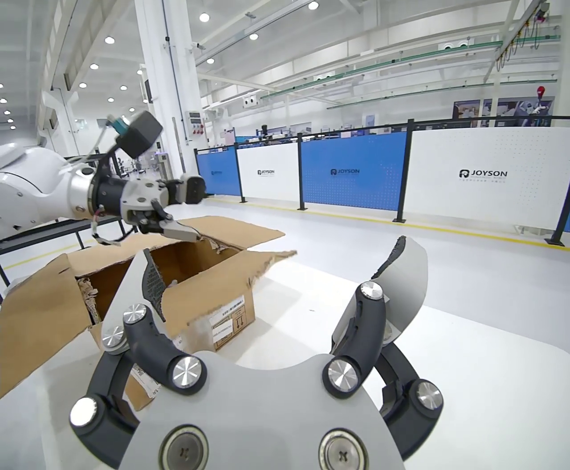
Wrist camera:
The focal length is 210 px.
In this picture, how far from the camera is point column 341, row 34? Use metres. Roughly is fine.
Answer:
Approx. 4.3 meters
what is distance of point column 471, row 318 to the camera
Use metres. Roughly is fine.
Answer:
Approx. 1.1 meters
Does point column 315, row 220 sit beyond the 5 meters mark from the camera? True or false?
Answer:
False
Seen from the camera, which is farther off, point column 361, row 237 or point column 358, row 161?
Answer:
Point column 358, row 161
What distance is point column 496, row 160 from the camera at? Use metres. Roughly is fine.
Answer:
Approx. 1.9 meters
